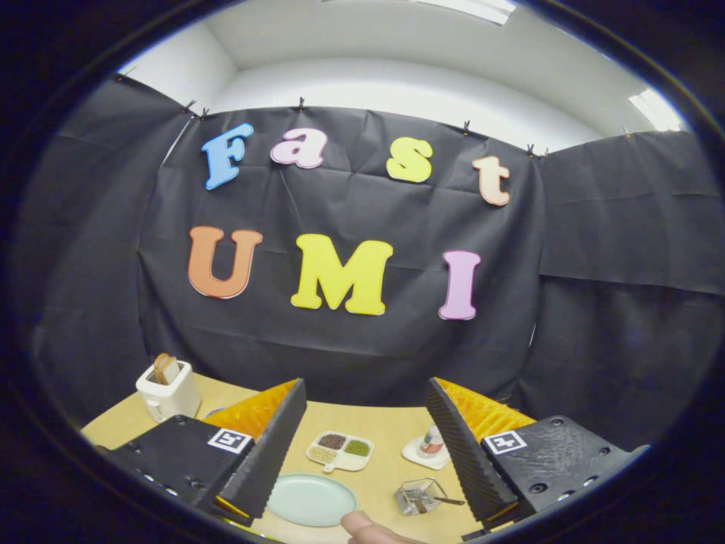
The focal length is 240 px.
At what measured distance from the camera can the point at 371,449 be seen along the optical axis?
47.3 cm

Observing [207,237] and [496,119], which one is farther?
[496,119]

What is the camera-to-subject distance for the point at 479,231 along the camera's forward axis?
2.919 feet

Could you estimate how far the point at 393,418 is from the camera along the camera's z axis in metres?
0.654

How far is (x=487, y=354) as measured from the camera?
84.8cm

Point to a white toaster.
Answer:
[168,391]

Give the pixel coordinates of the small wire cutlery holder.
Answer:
(417,495)

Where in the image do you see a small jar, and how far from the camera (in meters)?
(431, 442), 0.417 meters

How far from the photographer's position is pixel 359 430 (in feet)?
1.884

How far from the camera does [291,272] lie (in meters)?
0.824

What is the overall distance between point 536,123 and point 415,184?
1.046m

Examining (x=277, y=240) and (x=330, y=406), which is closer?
(x=330, y=406)

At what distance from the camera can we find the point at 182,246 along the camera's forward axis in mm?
765

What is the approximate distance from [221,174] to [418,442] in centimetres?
128.6

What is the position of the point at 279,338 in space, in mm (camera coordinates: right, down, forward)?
(-296, 266, 800)

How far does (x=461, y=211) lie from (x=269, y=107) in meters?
1.050

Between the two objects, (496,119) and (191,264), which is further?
(496,119)

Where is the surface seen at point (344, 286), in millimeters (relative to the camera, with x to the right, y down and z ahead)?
(-61, 58, 838)

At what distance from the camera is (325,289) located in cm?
83.1

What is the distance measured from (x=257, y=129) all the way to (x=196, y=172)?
0.340 m

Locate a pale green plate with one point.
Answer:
(310, 499)

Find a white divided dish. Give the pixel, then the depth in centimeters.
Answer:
[339,451], 44.8 centimeters
